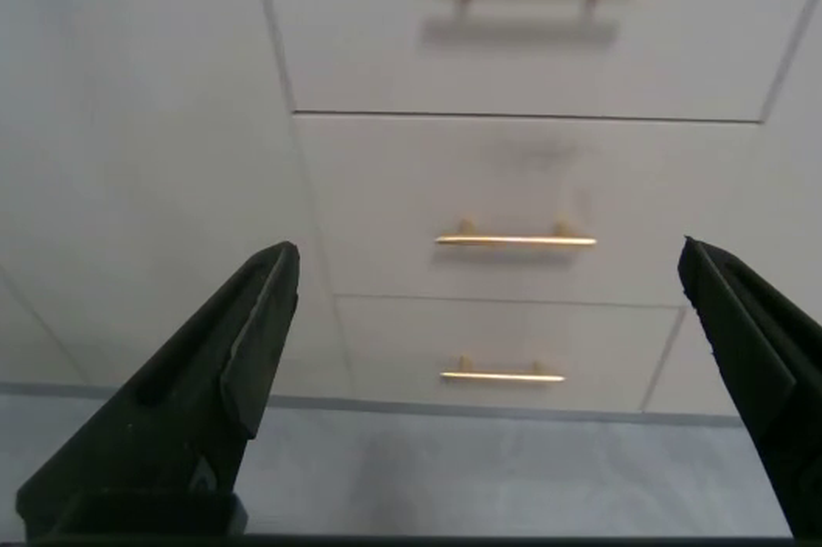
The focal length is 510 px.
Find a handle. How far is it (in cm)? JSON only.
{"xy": [465, 373], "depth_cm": 74.7}
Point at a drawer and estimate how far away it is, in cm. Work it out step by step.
Location: (668, 52)
Edge pixels: (286, 53), (783, 53)
Apparent size = 783 - 286 = 497 px
Actual size ~ 41.9 cm
Distance from the camera = focal length * actual size / apparent size = 510 * 41.9 / 497 = 43.0 cm
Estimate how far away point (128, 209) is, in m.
0.55
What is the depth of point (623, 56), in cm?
42.7
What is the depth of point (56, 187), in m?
0.54
